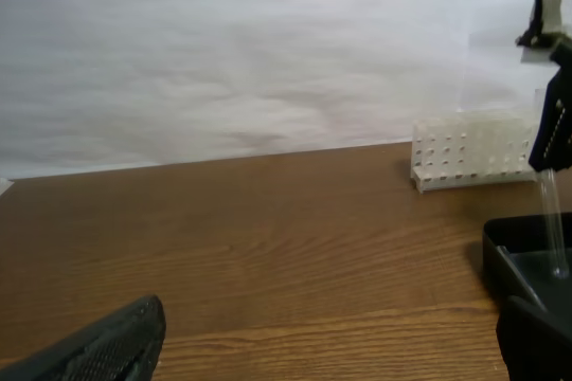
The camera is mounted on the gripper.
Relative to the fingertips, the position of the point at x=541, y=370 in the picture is lower.
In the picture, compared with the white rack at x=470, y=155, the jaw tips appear lower.
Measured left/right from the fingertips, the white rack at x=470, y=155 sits 6.7 inches to the right.
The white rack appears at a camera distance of 18.4 inches.
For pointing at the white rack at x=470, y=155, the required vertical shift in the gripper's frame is down.
